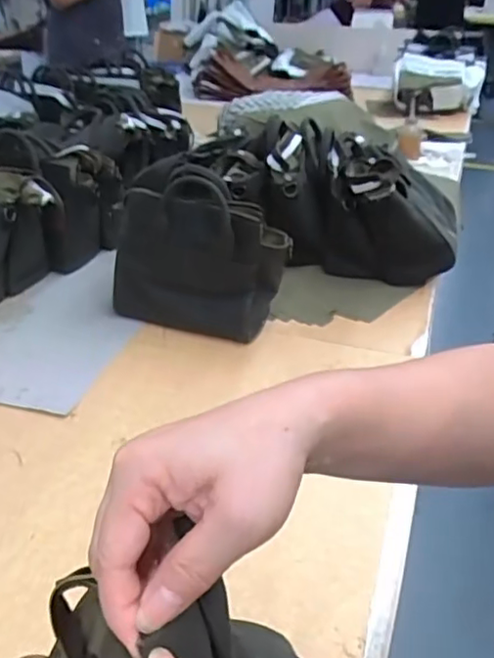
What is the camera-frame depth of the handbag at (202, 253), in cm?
94.8
